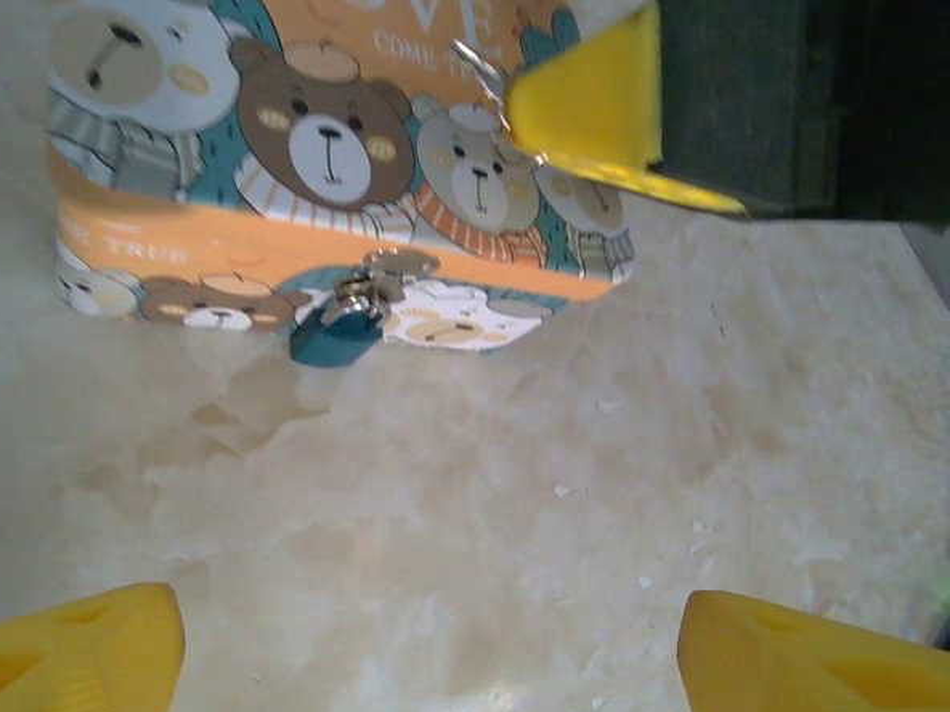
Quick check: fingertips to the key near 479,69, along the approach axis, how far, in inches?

6.3 inches

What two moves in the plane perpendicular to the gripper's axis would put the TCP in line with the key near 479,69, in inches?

right 0.6 inches and up 3.0 inches

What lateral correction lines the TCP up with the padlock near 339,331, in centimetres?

left 3.0 centimetres

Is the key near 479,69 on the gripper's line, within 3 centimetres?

no

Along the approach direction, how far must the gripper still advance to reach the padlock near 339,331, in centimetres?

12.2 centimetres

